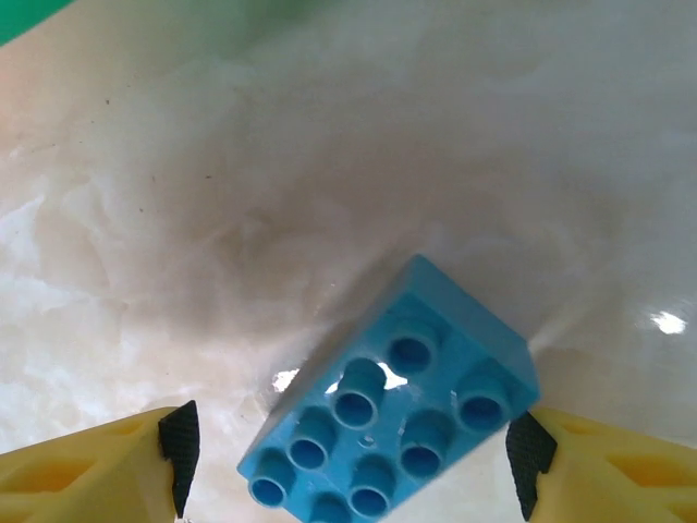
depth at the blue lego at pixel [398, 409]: 3 inches
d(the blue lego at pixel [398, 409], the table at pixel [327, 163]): 2 inches
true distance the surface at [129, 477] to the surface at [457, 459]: 2 inches
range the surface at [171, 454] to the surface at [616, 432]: 3 inches
